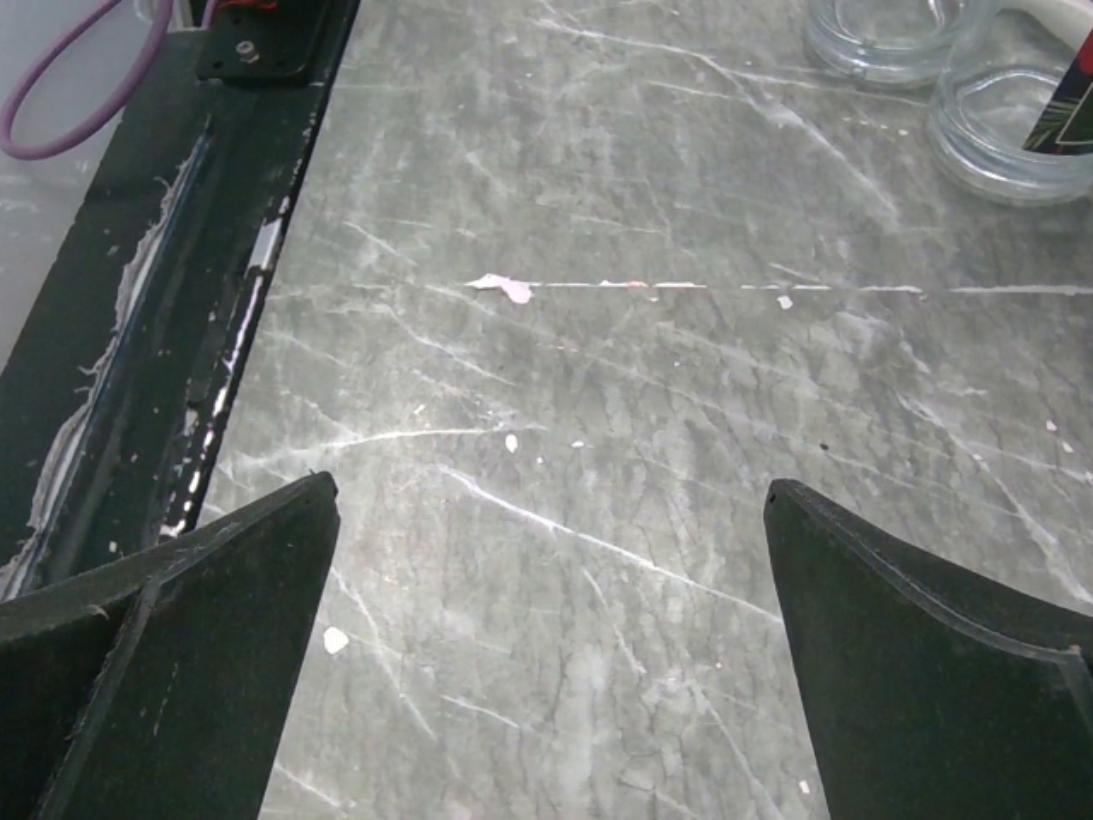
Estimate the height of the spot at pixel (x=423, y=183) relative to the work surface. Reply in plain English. Relative to the work surface, the height of the spot at pixel (x=423, y=183) is 0 mm.
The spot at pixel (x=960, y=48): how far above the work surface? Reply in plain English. Relative to the work surface, the height of the spot at pixel (x=960, y=48) is 24 mm.
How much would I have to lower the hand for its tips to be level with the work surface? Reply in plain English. To bring its tips level with the work surface, the hand must descend 151 mm.
